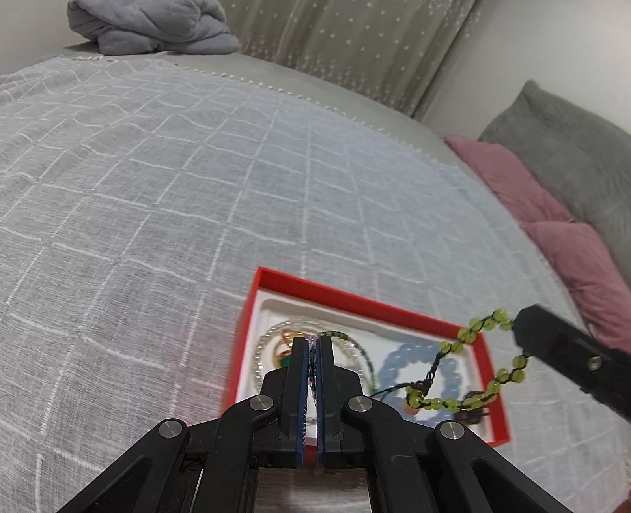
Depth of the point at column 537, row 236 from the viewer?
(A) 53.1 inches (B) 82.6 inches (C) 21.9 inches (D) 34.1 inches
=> C
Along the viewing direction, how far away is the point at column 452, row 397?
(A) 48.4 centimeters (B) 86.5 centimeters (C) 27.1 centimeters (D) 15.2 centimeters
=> D
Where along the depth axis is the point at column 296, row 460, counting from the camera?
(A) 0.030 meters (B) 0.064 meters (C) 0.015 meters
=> B
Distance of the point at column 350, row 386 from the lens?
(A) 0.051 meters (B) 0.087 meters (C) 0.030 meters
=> B
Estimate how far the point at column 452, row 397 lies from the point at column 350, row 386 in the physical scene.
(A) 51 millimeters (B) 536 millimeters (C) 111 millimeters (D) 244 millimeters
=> C
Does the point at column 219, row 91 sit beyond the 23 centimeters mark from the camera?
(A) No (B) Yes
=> B
